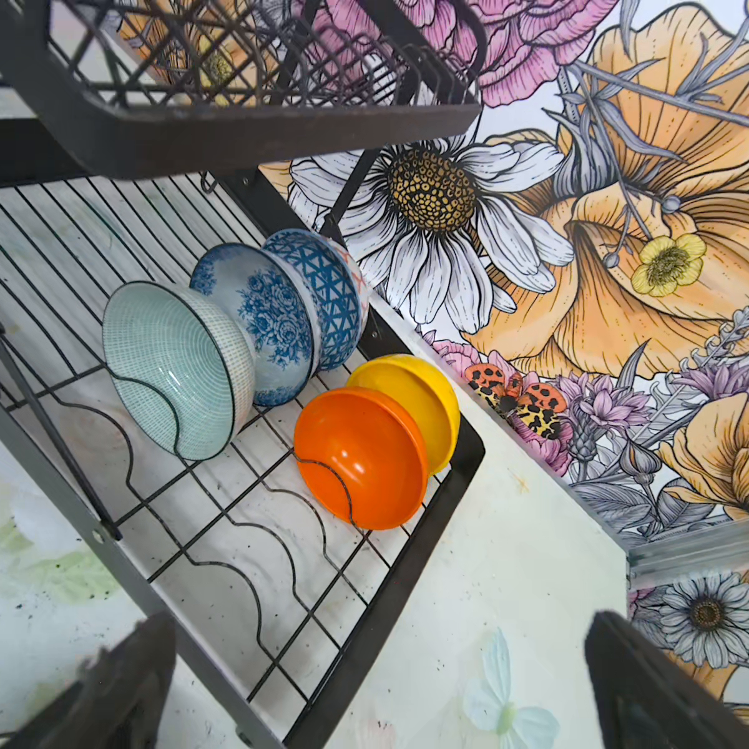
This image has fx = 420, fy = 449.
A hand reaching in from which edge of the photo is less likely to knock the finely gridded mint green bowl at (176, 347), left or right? Right.
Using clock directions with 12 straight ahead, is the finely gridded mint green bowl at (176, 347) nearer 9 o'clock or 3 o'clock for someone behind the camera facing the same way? 9 o'clock.
